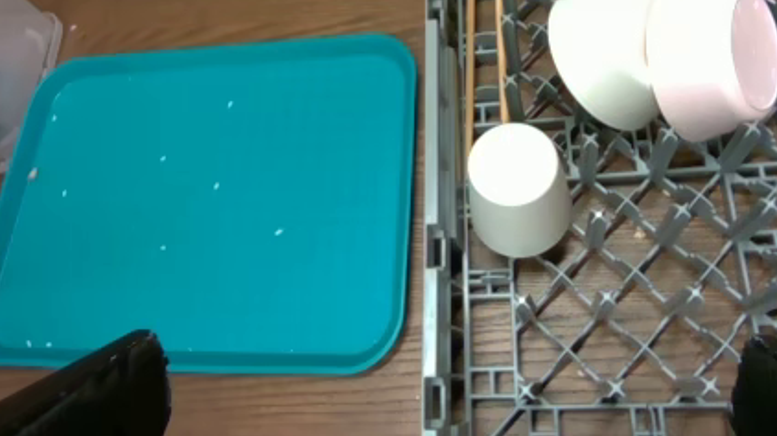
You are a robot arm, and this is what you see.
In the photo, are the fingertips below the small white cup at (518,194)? Yes.
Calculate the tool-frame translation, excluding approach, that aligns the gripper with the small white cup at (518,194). Shift 1.6 inches right and 4.2 inches down.
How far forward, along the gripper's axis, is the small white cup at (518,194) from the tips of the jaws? Still 9.7 inches.
